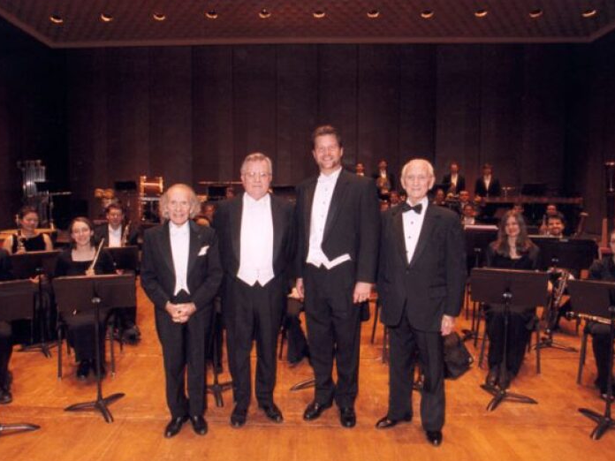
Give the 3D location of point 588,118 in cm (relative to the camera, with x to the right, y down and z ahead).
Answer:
(707, -283, 1312)

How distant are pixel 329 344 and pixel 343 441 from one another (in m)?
0.59

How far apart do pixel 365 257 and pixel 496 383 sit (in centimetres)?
179

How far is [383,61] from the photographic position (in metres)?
13.8

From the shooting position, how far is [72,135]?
14.1 m

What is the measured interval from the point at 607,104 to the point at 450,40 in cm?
408

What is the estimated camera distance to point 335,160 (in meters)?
3.20

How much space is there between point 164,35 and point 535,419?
41.5 ft

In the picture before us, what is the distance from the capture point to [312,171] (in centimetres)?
1422

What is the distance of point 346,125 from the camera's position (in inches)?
556

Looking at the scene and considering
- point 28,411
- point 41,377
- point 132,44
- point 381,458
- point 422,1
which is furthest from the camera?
point 132,44

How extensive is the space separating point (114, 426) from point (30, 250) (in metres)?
2.88

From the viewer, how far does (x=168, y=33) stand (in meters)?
12.8

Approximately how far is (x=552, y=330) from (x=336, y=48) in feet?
33.9

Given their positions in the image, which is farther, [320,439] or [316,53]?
[316,53]

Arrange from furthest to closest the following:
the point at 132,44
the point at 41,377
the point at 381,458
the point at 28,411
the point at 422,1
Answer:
1. the point at 132,44
2. the point at 422,1
3. the point at 41,377
4. the point at 28,411
5. the point at 381,458

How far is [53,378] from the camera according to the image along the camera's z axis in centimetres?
411

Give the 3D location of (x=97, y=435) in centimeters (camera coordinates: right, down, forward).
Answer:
(-132, 130, 313)

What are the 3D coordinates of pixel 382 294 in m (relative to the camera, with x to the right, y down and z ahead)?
(0.47, 0.40, 3.20)

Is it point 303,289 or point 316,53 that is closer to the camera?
point 303,289

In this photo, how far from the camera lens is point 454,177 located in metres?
11.7

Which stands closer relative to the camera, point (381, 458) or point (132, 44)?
point (381, 458)

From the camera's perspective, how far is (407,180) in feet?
10.1
